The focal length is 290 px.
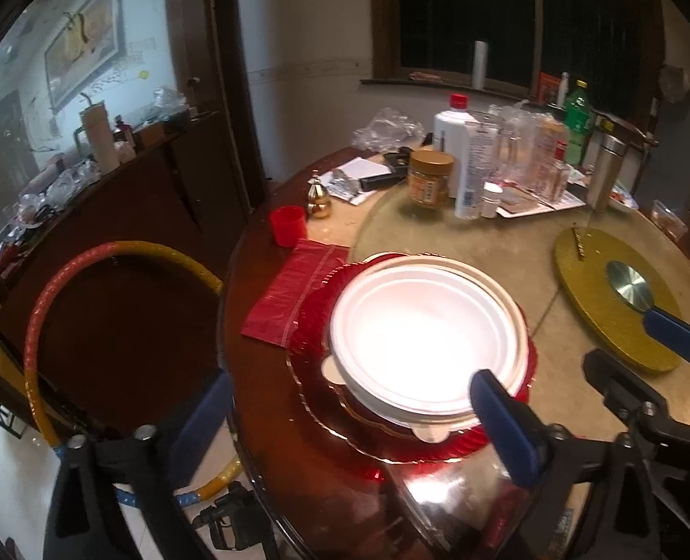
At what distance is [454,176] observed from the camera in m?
0.41

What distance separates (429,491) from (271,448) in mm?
147

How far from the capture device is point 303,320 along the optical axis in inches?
9.21

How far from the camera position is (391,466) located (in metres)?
0.21

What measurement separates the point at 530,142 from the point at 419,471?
0.59m

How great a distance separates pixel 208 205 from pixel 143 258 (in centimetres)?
50.3

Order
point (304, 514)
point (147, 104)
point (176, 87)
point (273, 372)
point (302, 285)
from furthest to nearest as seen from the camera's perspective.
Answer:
point (176, 87), point (147, 104), point (302, 285), point (273, 372), point (304, 514)

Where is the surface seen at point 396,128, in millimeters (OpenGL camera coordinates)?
(127, 384, -647)

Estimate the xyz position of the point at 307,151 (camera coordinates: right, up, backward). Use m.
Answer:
(-0.243, 0.832, -1.718)

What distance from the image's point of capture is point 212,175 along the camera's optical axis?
3.964ft

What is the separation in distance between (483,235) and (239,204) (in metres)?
1.40

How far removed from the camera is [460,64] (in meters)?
1.19

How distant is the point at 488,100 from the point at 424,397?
166.3 cm

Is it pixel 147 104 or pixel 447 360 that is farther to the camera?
pixel 147 104

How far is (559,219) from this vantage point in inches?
18.51

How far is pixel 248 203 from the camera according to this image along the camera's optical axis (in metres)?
1.60

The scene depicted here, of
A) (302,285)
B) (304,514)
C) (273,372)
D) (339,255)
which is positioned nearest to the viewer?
(304,514)

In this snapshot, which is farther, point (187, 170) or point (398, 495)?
point (187, 170)

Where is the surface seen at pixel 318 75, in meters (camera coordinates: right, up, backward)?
(-0.157, 1.180, -1.347)

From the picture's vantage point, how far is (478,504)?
0.559 feet

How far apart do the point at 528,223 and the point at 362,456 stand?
1.607ft

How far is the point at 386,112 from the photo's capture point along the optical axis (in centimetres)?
66.2

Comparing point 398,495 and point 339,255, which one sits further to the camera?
point 339,255
